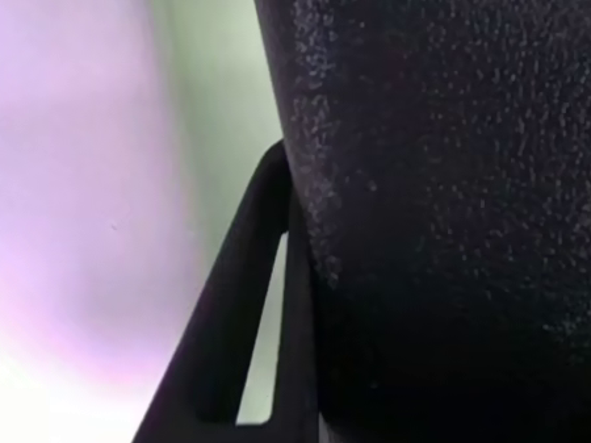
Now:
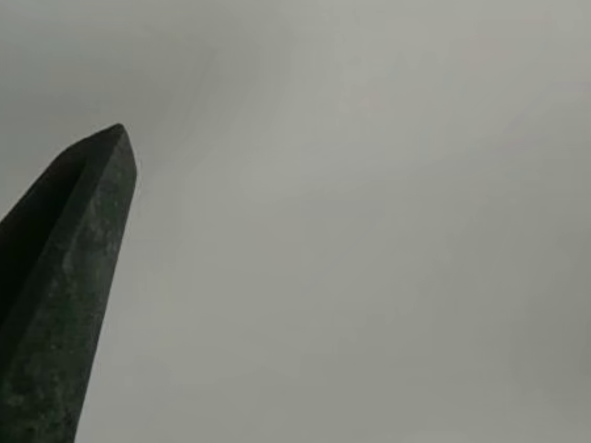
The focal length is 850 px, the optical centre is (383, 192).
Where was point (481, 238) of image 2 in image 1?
out of view
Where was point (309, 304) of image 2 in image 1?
out of view
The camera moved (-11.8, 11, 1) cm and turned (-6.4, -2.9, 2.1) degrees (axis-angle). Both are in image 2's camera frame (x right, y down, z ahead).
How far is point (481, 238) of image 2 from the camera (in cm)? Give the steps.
Match in image 1: out of view, so can't triangulate
Depth by eye ≈ 27.7 cm
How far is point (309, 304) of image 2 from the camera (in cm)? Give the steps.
Match in image 1: out of view, so can't triangulate
Depth by eye ≈ 27.5 cm
